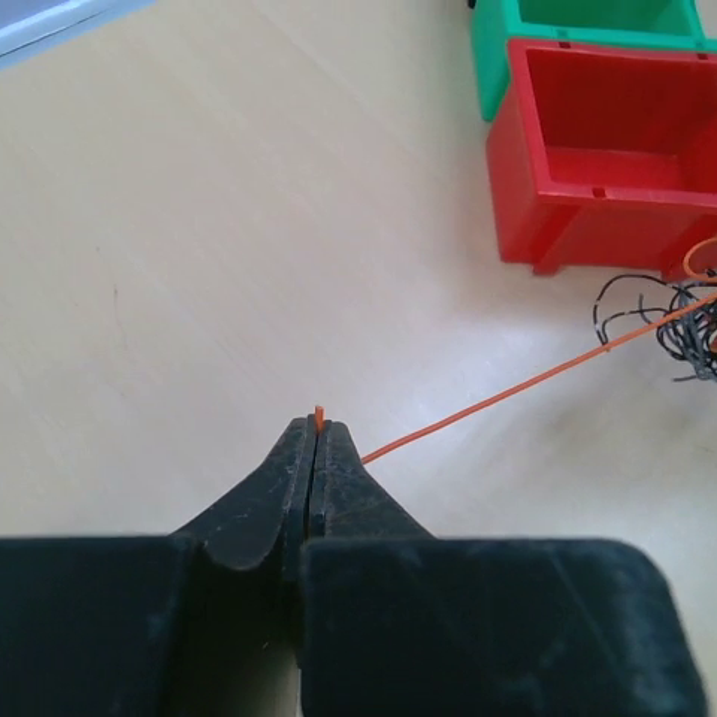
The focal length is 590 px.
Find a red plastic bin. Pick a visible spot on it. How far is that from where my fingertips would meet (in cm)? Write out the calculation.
Where the fingertips would meet: at (318, 430), depth ≈ 14.9 cm
Red plastic bin: at (617, 163), depth ≈ 42.0 cm
Ahead = object depth − fingertip depth = 42.0 − 14.9 = 27.1 cm
Right of the fingertips ≈ 20.6 cm
Down from the fingertips ≈ -16.3 cm
Straight-line distance = √(ahead² + right² + down²) = √(27.1² + 20.6² + (-16.3)²) = 37.7 cm
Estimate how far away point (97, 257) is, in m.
0.355
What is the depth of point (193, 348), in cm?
33.8
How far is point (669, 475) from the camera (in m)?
0.336
